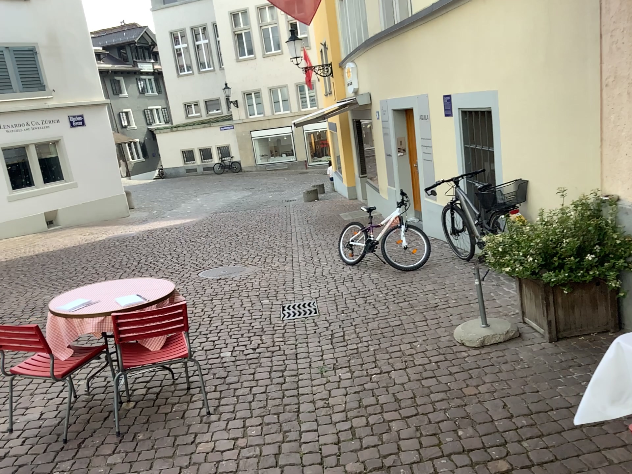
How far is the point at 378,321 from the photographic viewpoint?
15.3 feet

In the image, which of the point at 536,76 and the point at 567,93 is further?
the point at 536,76

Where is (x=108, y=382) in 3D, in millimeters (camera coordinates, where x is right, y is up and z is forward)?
(-1541, -1110, 4016)

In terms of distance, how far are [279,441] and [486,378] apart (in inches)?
52.7

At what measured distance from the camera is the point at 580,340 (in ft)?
11.7

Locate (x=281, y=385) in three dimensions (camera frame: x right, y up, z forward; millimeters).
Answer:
(-201, -1023, 3639)

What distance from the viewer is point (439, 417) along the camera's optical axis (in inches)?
114

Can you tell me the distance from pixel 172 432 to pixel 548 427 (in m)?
2.07

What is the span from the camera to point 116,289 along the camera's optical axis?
12.1 feet

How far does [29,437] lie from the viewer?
10.4 ft

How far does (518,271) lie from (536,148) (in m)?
1.44

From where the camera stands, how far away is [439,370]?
3.48 metres

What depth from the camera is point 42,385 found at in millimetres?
3988

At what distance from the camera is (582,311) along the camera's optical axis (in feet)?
11.9

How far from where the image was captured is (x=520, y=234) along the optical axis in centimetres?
399

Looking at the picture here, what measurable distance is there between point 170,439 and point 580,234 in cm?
298

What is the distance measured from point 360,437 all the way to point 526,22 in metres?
3.76

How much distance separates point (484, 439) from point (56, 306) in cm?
269

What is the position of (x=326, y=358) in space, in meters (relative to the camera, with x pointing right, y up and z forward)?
(0.12, -0.92, 4.02)
